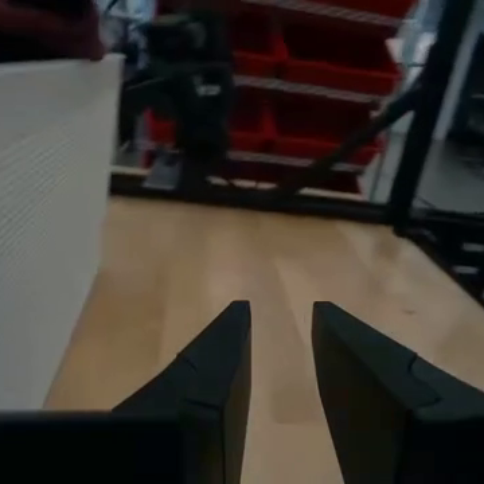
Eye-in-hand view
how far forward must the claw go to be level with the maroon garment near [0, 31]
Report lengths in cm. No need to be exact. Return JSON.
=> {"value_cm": 15}
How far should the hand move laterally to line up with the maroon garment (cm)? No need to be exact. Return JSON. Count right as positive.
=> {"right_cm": -13}
